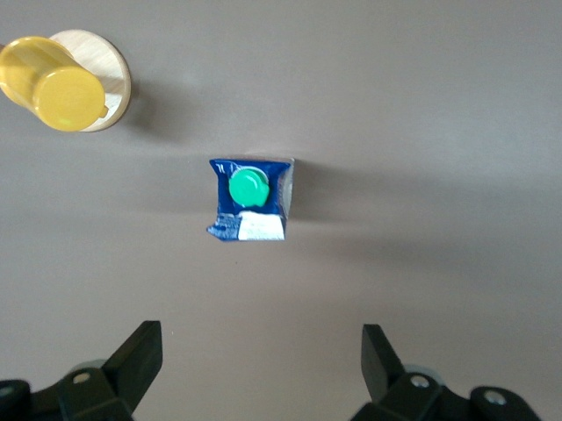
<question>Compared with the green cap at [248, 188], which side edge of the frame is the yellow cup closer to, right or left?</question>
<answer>Left.</answer>
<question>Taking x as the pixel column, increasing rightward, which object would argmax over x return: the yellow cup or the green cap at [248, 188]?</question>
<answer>The green cap.</answer>
